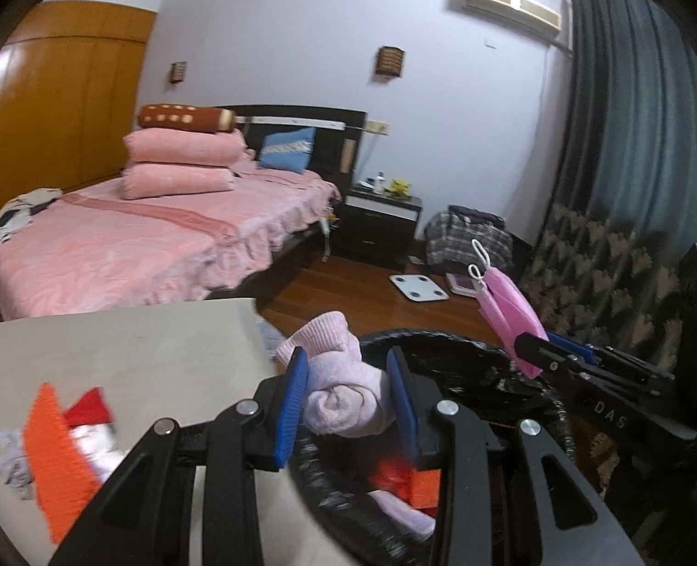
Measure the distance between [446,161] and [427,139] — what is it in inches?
8.36

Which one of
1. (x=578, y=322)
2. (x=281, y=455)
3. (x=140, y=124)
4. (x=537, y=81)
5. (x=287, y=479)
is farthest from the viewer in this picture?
(x=537, y=81)

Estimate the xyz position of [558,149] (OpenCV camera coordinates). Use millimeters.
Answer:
(1630, -1051, 1561)

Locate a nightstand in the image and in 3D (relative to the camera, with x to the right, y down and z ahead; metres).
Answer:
(382,215), at (0.219, -0.431, 1.767)

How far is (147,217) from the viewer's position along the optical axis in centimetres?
85.5

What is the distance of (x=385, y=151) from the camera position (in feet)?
6.37

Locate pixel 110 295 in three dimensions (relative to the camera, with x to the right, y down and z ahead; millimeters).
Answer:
(-520, 25, 454)

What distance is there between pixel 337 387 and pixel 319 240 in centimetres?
167.1

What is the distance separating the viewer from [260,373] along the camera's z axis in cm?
31.5

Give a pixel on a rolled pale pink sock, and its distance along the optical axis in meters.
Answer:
[341,390], 0.101 meters

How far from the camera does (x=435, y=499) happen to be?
0.929 ft

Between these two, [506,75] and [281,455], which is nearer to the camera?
[281,455]

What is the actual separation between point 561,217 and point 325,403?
1.95 m

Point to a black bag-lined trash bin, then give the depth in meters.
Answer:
[460,348], 0.397 meters

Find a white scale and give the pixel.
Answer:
(419, 286)

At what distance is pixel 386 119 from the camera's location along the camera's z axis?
1.84 meters

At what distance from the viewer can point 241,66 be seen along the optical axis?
1.85 meters

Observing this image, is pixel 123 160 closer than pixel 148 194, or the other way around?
pixel 148 194

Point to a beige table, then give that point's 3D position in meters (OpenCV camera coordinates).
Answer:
(130, 339), at (-0.299, 0.076, 0.296)

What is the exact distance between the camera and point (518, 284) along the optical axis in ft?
6.08

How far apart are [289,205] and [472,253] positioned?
125.9 cm

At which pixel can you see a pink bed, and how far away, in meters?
[130,243], 0.650 meters

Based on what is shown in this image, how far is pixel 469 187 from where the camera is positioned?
1.89 meters
